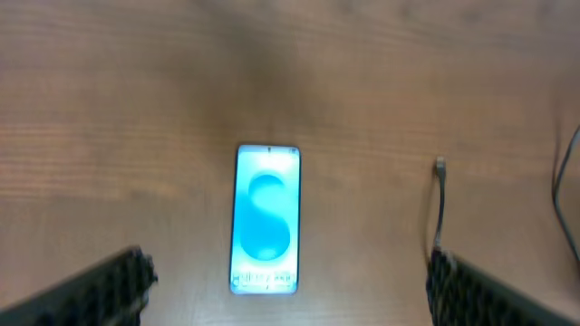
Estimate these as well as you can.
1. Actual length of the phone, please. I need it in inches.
6.4
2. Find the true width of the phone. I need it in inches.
2.9
